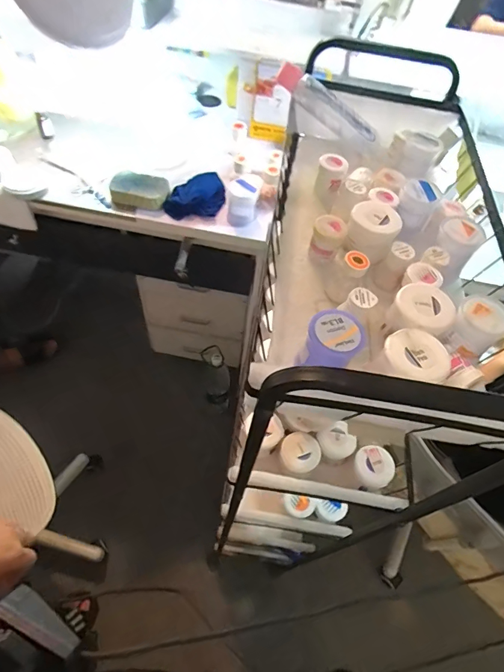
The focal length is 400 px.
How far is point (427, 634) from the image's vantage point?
43.45 inches

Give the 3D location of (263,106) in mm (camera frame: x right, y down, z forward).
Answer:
(28, -570, 1000)

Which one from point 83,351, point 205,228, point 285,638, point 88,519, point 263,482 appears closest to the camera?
point 263,482

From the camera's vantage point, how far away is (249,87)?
3.474 feet

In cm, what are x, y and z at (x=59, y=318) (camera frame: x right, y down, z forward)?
(-82.3, -7.6, 172.3)

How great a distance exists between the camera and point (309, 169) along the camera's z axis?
0.513 m

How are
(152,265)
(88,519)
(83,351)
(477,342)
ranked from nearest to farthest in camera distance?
(477,342)
(152,265)
(88,519)
(83,351)

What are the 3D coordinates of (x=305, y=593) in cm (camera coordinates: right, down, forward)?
(16.3, 78.8, 123.0)

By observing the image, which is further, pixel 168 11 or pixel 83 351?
pixel 83 351

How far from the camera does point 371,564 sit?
122.2 cm

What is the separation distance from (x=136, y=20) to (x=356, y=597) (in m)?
1.603

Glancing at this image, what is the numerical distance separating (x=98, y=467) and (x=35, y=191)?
2.955ft

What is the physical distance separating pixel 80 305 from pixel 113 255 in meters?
0.813

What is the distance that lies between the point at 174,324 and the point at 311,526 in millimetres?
914

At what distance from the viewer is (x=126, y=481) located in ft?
4.529

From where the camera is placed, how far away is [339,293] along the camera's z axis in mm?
383

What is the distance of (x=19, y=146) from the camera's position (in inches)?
41.04

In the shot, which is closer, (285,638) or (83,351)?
(285,638)

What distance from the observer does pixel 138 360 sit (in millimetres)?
1760

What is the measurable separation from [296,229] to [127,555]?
1290mm

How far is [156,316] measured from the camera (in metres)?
1.419

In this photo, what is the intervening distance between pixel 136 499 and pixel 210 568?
33.2 cm
